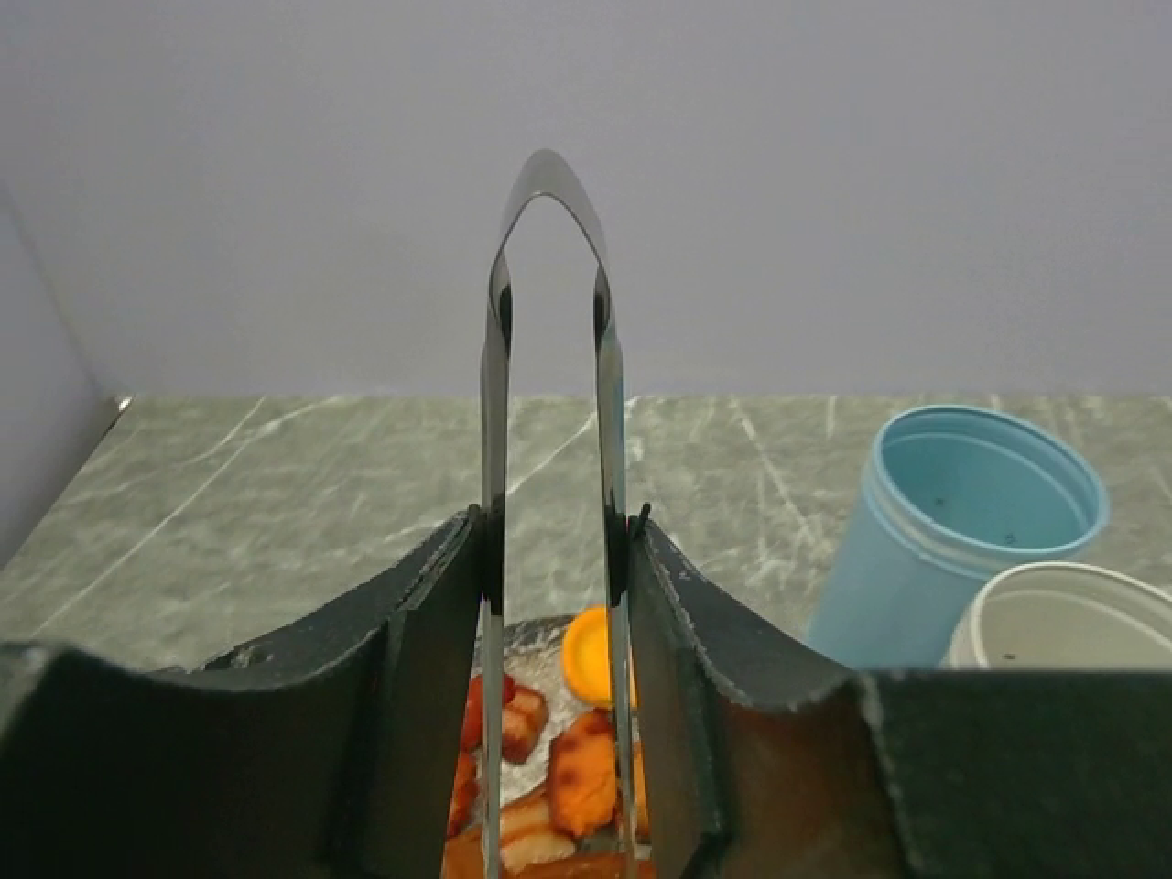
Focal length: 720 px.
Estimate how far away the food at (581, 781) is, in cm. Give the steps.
Real size: about 5.9 cm
Edges: (579, 717), (584, 836)
Size in the image = sqrt((584 - 579)^2 + (836 - 717)^2) = 119 px
Depth = focal length * real size / size in the image = 720 * 5.9 / 119 = 35.7 cm
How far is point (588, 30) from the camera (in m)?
0.472
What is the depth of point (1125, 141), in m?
0.516
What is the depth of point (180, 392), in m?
0.643
